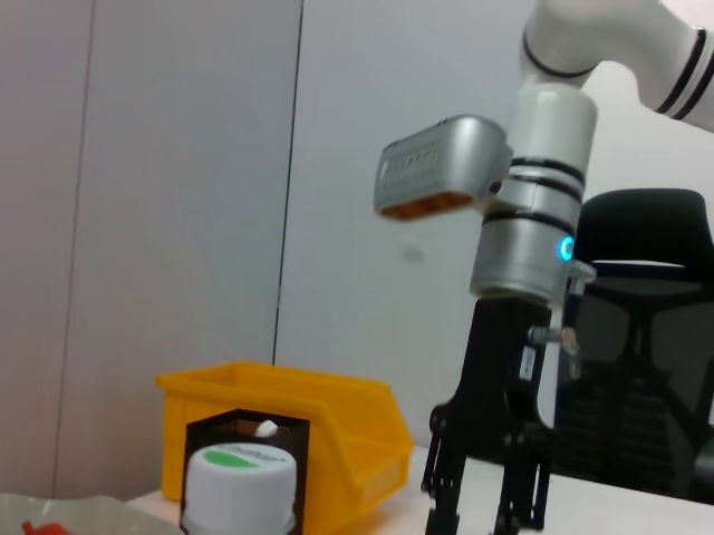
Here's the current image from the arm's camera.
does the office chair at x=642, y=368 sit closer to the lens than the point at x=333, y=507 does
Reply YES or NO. NO
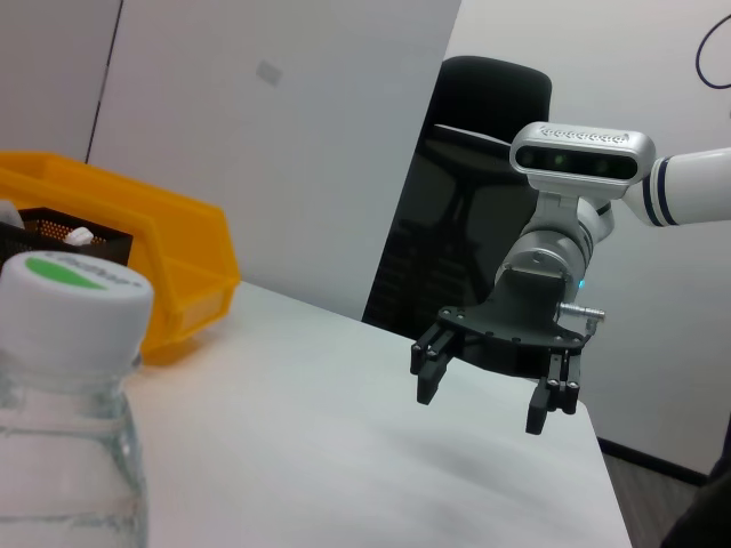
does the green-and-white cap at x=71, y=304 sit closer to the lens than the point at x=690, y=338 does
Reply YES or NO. YES
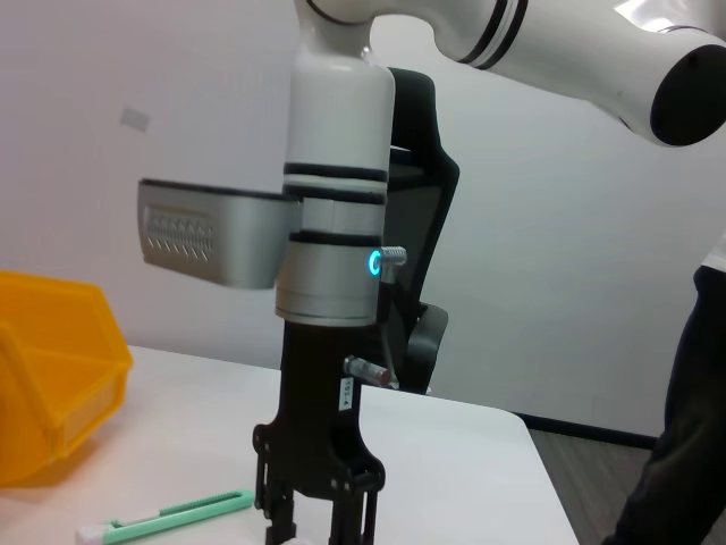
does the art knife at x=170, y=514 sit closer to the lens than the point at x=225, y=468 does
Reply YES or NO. YES
